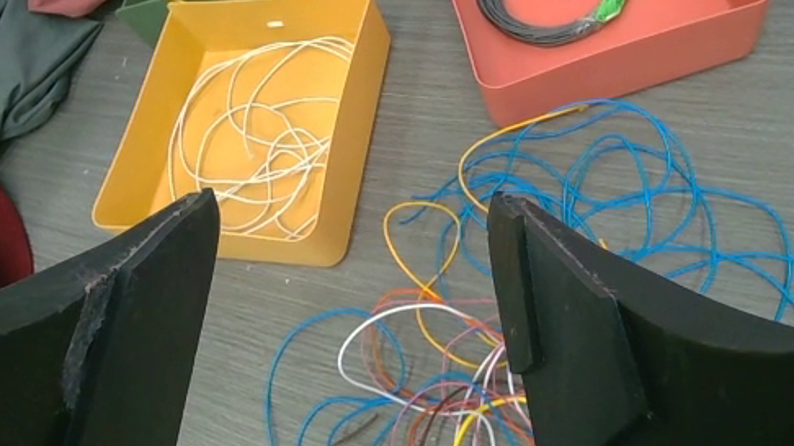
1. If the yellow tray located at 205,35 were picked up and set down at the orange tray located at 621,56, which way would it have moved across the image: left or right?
Right.
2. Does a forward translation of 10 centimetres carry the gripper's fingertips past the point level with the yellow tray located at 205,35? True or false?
False.
